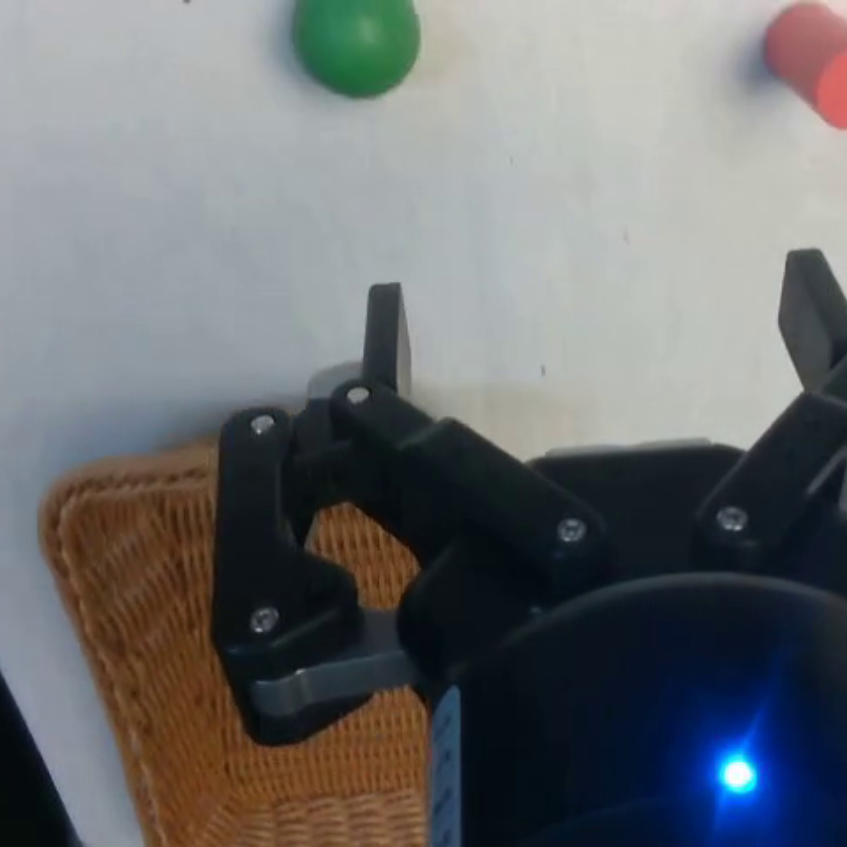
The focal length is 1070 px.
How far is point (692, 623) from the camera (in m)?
0.115
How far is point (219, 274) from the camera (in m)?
0.441
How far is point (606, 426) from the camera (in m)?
0.493
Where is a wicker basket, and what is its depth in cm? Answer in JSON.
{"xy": [126, 521], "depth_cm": 47.6}
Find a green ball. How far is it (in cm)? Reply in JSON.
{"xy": [357, 44], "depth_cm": 35.5}
